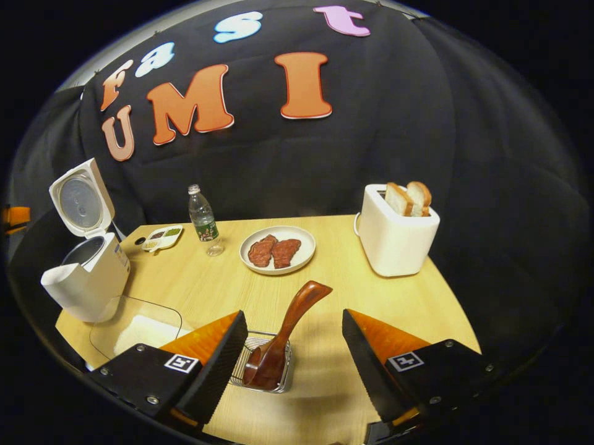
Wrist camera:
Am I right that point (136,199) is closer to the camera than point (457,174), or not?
no
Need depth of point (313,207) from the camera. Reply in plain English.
The camera is 690 mm from point (313,207).
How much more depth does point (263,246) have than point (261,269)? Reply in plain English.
That's about 91 mm.
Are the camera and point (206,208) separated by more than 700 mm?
no
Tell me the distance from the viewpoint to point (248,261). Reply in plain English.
479 mm, roughly.
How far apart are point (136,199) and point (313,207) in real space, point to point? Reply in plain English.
roughly 797 mm
